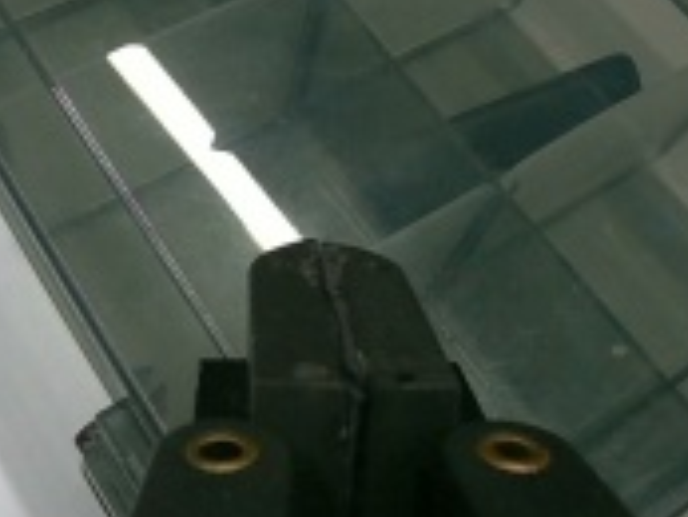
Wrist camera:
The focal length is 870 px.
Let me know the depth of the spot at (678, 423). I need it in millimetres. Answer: 128 mm
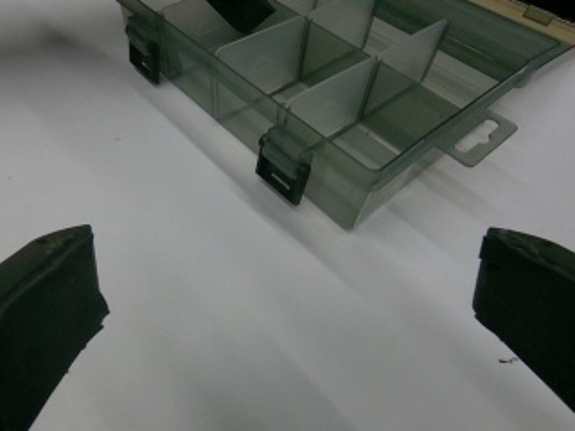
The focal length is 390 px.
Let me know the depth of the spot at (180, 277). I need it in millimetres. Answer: 157 mm
